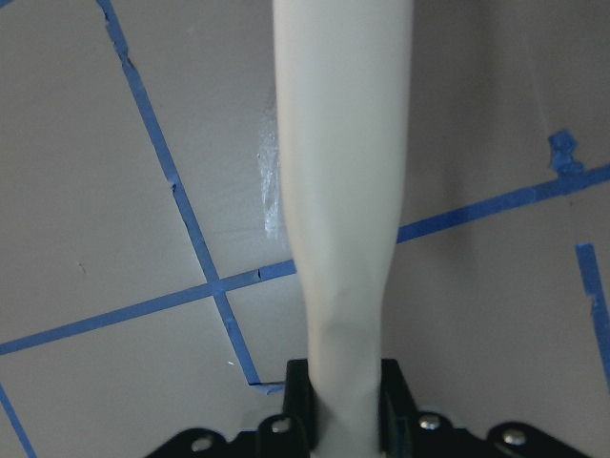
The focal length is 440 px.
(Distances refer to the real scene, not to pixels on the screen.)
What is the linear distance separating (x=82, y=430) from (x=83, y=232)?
18.0cm

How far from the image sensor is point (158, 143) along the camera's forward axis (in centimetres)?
30.5

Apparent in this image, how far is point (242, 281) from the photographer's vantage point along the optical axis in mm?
317

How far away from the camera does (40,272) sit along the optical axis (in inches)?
13.83

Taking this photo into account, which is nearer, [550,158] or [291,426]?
[291,426]

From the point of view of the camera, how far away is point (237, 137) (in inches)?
11.54

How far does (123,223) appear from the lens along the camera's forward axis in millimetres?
326

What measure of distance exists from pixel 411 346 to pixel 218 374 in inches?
5.80

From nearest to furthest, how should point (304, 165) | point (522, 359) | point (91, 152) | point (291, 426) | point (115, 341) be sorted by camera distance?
1. point (291, 426)
2. point (304, 165)
3. point (522, 359)
4. point (91, 152)
5. point (115, 341)

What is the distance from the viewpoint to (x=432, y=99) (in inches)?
10.36

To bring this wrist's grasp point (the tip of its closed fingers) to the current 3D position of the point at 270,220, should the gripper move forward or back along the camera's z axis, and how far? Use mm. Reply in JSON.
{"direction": "forward", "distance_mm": 142}

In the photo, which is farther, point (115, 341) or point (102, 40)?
point (115, 341)

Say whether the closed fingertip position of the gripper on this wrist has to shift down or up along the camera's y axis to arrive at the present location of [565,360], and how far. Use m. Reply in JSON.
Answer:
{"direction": "down", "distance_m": 0.026}

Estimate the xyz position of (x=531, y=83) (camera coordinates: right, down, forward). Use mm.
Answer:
(127, -83, 250)

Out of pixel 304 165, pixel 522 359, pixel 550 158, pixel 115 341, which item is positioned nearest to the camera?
pixel 304 165

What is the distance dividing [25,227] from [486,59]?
0.35m

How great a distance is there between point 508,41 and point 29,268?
377 millimetres

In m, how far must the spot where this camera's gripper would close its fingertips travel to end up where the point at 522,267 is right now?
0.17

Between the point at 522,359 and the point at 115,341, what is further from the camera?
the point at 115,341

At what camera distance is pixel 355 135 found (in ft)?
0.42

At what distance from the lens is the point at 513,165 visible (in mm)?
263

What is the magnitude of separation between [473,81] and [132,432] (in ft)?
1.22

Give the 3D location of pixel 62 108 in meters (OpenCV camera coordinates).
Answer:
(-0.174, -0.087, 0.314)

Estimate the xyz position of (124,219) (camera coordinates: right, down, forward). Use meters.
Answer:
(-0.135, -0.008, 0.325)

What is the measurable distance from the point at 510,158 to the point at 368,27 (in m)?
0.17

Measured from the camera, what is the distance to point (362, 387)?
0.14 meters

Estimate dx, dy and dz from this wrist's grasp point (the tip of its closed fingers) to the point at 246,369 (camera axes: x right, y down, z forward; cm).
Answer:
(-5.9, 4.7, 17.3)
